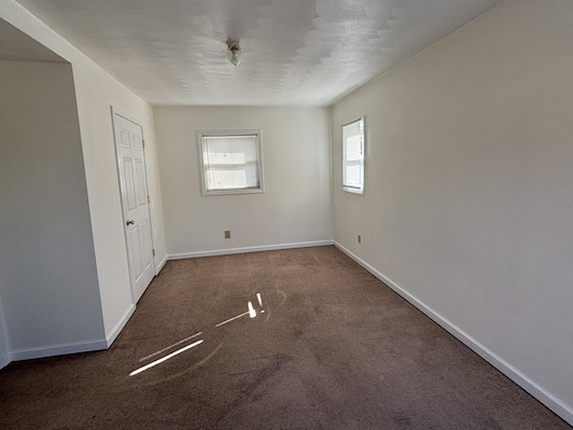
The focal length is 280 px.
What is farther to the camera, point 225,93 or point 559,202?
point 225,93

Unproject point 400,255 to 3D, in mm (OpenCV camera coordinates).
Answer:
(1200, 424, 2973)

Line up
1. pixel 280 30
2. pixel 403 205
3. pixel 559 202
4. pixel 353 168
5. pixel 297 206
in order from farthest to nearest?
pixel 297 206 → pixel 353 168 → pixel 403 205 → pixel 280 30 → pixel 559 202

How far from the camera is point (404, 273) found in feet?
9.60

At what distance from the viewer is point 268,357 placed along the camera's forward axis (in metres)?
2.14

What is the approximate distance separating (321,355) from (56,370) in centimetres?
195

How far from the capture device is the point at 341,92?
11.7ft

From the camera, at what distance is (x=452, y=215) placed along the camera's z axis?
86.5 inches

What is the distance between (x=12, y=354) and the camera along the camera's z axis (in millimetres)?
2136

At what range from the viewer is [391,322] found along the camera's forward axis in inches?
99.9

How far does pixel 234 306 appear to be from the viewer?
2.90 meters

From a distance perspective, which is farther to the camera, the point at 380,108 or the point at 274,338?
the point at 380,108

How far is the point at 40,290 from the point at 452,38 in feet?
11.9

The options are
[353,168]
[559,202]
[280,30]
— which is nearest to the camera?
[559,202]

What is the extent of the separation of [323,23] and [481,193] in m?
1.57

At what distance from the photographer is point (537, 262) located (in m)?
1.62

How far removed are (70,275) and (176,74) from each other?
197 centimetres

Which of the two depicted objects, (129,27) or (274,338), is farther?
(274,338)

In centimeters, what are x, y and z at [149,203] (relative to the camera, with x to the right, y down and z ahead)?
(-178, -16, 352)

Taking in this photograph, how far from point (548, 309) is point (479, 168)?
2.99 feet

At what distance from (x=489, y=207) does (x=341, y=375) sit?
59.3 inches

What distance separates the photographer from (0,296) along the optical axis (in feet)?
6.66

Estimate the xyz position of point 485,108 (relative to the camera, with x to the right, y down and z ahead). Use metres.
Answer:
(1.31, -0.71, 1.82)
